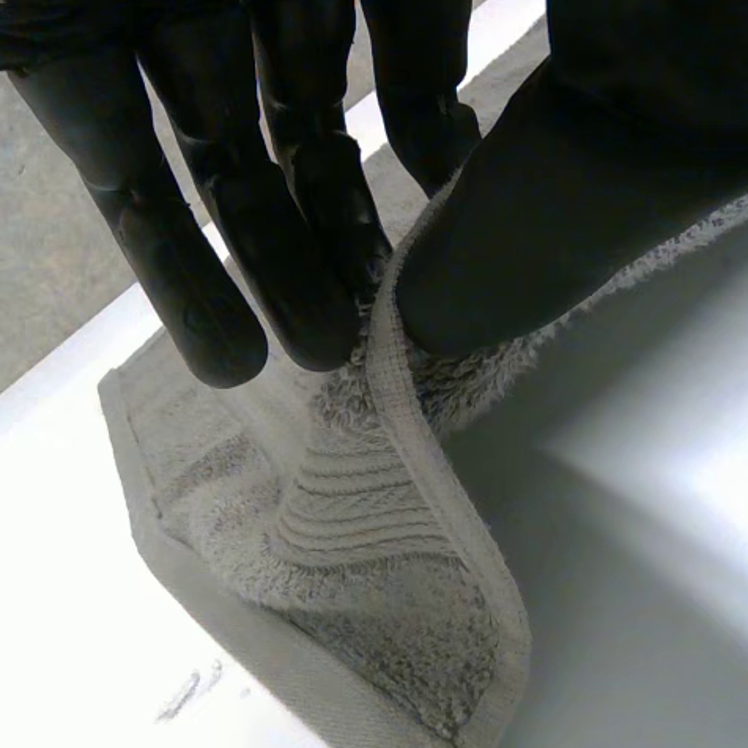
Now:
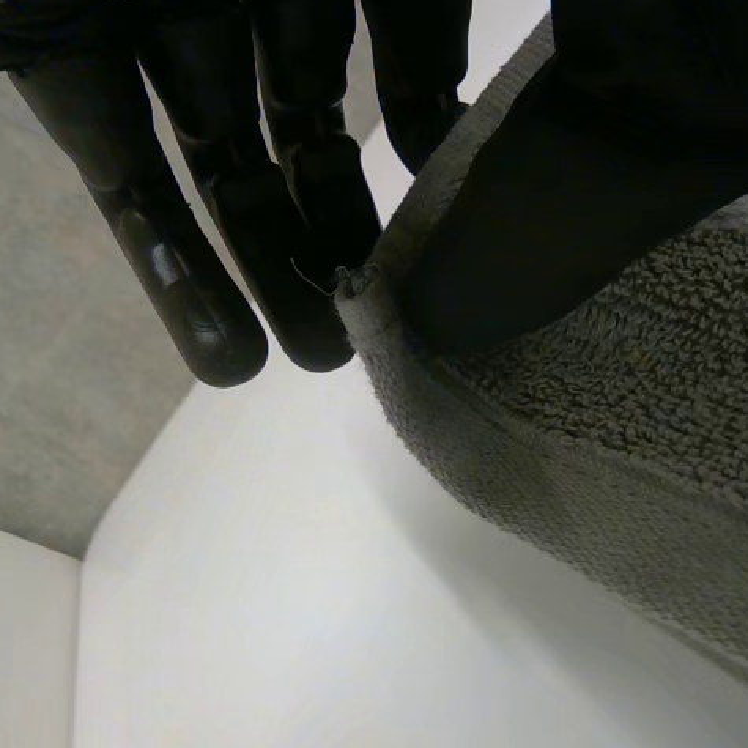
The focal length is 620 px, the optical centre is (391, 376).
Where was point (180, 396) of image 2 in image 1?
[36, 360]
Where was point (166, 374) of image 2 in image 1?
[22, 337]
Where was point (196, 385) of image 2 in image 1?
[49, 354]
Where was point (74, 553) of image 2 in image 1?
out of view
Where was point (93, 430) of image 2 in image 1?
out of view
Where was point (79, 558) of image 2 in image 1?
out of view
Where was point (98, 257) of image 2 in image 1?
out of view
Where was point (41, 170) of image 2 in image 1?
out of view
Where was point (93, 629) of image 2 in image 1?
out of view
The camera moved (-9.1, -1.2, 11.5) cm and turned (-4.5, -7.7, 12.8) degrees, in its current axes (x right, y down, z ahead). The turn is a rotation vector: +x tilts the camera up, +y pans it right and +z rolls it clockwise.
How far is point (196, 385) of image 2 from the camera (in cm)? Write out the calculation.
Match in image 1: (49, 354)
Lens distortion: small
Without the rotation = (49, 354) rotated by (4.5, 7.7, -12.8) degrees = (148, 371)
Parallax in x = 148 - 196 = -48 px
Pixels from centre = 148 - 391 = -243 px
Depth = (focal length · move right - pixels from centre · move ahead) / parallax = (620 · (-9.1) - (-243) · 11.5) / (-48) = (-5642 - (-2794.5)) / (-48) = -2847.5 / (-48) = 59.3 cm
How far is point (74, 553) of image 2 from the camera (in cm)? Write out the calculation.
Match in image 1: out of view, so can't triangulate
Estimated depth ≈ 58.1 cm
